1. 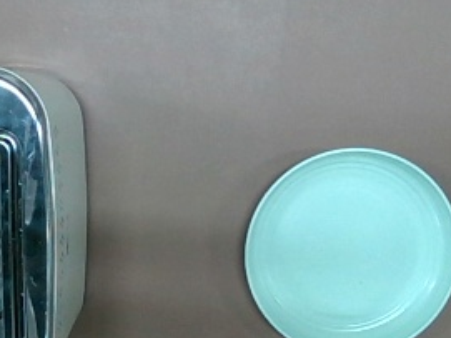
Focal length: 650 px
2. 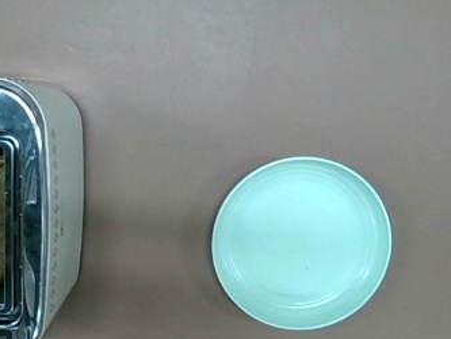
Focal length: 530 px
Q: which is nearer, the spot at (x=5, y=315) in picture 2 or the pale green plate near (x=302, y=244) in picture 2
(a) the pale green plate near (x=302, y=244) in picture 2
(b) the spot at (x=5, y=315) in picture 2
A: (b)
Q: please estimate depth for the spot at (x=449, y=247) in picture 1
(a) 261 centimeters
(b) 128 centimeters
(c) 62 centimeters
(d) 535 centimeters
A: (c)
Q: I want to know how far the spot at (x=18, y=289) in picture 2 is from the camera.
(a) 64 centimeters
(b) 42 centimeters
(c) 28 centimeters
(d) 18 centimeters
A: (b)
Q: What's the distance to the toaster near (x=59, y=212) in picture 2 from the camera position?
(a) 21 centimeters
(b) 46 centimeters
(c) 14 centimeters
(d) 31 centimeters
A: (b)
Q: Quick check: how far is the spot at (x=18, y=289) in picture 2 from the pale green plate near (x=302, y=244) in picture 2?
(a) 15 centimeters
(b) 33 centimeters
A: (b)
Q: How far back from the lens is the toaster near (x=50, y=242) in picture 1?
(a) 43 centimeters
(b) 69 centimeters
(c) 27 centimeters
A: (a)
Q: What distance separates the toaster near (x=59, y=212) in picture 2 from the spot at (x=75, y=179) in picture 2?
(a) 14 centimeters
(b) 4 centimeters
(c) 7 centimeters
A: (c)
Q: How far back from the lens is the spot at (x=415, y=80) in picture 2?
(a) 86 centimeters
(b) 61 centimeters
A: (b)
